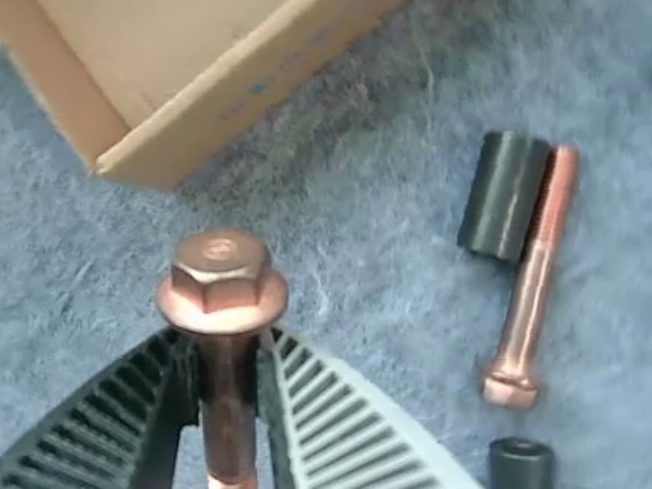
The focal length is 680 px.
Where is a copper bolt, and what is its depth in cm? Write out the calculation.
Location: (510, 385)
Opposite edges: (507, 405), (552, 150)
Size in pixels = √((552 - 507)² + (405 - 150)²) = 259 px
Real size ≈ 7.3 cm
Distance from the camera = focal length × real size / size in pixels = 680 × 7.3 / 259 = 19.2 cm
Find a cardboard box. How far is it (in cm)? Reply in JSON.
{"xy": [161, 6], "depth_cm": 22.6}
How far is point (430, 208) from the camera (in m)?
0.208
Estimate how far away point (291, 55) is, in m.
0.187
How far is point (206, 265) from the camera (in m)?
0.113
